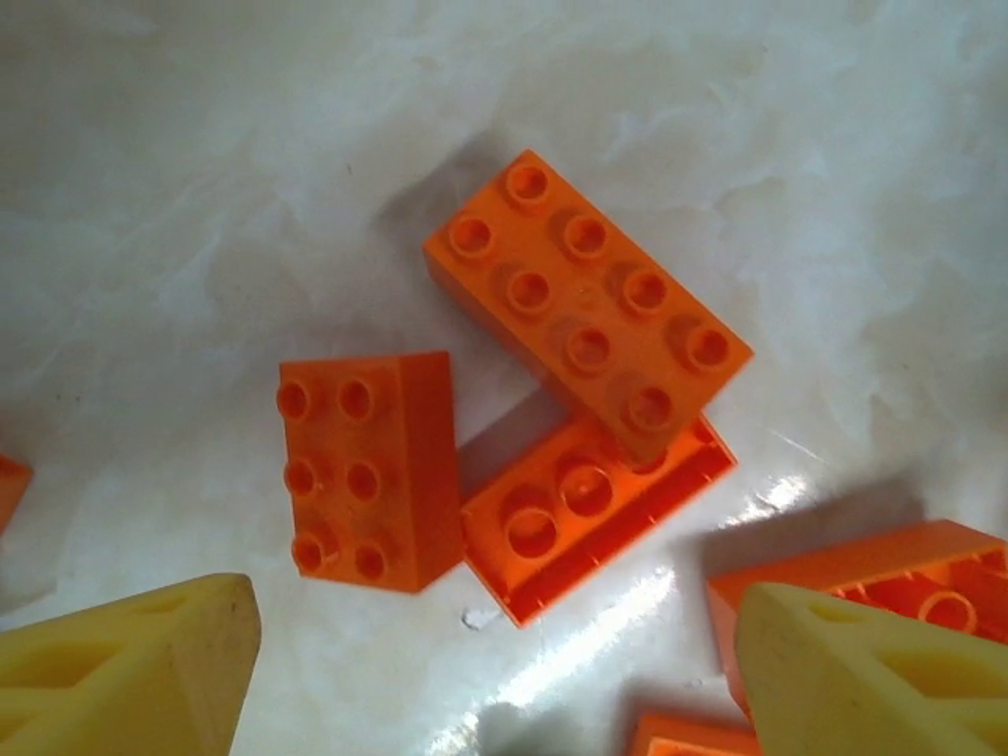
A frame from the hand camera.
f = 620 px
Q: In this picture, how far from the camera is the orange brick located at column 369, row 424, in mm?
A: About 123 mm.
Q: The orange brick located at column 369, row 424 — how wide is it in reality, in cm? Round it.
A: About 4 cm.
